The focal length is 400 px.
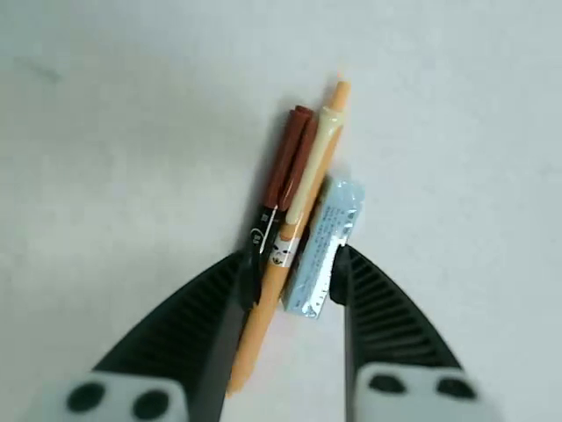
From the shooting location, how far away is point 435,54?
17.1 centimetres

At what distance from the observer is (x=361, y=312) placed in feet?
0.337

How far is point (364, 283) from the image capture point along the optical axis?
11.4 centimetres

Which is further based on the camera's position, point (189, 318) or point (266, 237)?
point (266, 237)

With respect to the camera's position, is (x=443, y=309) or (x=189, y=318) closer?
(x=189, y=318)

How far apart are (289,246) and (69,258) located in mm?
91

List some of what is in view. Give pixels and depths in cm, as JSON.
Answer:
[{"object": "pale blue packet", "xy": [323, 241], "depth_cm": 16.9}]

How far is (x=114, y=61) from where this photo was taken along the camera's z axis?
5.93 inches

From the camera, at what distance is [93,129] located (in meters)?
0.155

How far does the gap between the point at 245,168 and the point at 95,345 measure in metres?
0.101

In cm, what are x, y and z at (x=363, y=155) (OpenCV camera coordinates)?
(3.9, -2.2, 17.7)

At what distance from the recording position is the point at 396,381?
0.078 m

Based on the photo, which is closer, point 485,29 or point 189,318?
point 189,318

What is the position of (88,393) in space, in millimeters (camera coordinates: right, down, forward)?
(-38, 38, 80)

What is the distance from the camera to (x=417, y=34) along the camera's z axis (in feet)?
0.548

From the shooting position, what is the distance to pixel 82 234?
0.163 m

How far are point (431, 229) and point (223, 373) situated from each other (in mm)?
126

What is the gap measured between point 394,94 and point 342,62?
1.07 inches
